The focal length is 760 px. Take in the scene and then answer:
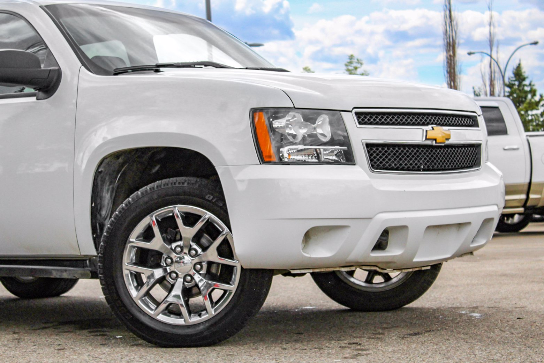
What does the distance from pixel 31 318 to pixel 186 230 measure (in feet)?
6.64

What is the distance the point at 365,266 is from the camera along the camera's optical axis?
3.87 meters

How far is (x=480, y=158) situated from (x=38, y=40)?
8.63 feet

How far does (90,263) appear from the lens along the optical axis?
4.15m

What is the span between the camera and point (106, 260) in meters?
3.92

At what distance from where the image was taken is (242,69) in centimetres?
439

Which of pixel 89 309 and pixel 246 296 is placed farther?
pixel 89 309

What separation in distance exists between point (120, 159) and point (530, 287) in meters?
3.45

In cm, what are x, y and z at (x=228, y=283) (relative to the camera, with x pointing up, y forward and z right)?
(-51, 380, -22)

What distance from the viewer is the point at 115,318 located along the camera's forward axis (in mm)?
5084

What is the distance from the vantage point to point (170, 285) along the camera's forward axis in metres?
3.92

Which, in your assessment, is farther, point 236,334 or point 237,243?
point 236,334

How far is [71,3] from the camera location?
467 centimetres

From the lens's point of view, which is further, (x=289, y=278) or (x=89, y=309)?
(x=289, y=278)

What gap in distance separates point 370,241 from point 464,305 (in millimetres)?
1844

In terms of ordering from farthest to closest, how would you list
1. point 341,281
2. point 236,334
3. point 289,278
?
point 289,278, point 341,281, point 236,334

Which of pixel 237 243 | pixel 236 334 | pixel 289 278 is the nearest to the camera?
pixel 237 243

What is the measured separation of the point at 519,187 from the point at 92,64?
8249mm

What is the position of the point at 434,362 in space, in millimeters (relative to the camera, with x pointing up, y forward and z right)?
(-821, 3464, 737)

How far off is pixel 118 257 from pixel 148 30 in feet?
4.86

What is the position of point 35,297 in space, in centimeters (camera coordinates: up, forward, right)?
(-97, 637, -197)

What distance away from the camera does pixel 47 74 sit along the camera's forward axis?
4.13m

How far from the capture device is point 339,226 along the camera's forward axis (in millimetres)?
3621
